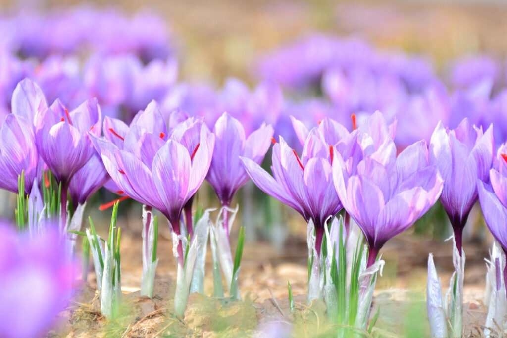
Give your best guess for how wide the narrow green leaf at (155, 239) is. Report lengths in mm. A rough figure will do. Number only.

2

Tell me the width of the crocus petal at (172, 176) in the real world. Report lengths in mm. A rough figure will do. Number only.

15

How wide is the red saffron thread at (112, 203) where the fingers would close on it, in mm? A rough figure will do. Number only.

2

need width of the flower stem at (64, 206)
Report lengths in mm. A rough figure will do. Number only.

3

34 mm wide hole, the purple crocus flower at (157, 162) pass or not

no

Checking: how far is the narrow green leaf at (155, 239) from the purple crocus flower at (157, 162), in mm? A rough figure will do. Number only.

44

